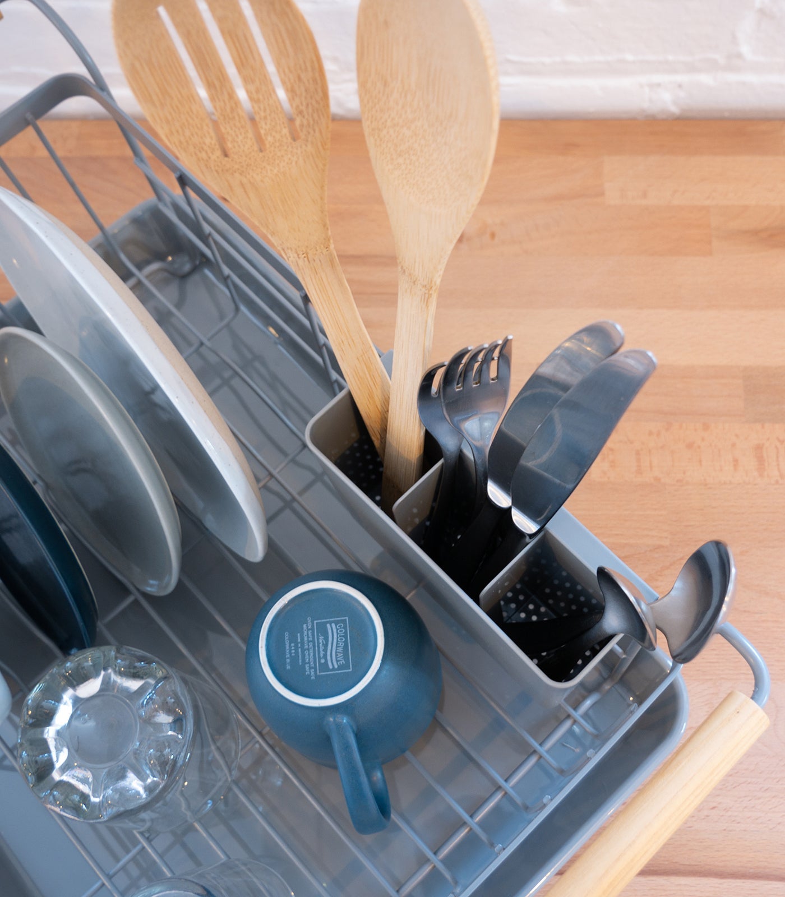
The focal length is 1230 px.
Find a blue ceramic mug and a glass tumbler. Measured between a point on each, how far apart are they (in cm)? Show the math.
Blue ceramic mug: pixel (345, 679), depth ≈ 53.5 cm
Glass tumbler: pixel (127, 741), depth ≈ 55.2 cm
Offset in the image plane ≈ 10.3 cm
Depth offset = 55.2 - 53.5 = 1.7 cm
Distance = √(offset in the image plane² + depth offset²) = √(10.3² + 1.7²) = 10.4 cm
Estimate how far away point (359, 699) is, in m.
0.532
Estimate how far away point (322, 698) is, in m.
0.532
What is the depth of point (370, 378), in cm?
56.6
